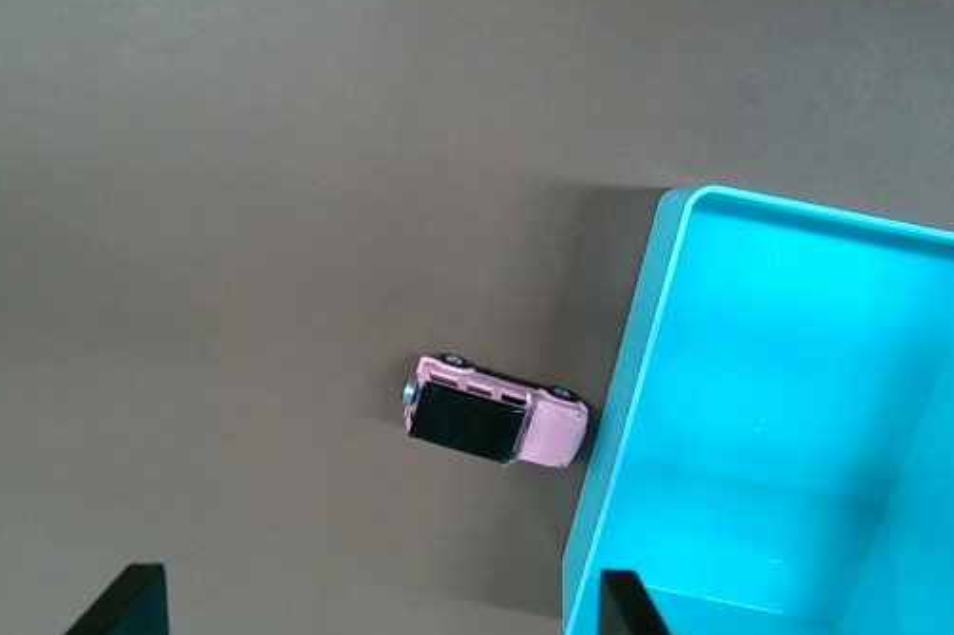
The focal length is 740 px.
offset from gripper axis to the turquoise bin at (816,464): 11 inches right, 3 inches down
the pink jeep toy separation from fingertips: 12 inches
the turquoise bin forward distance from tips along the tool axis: 13 inches
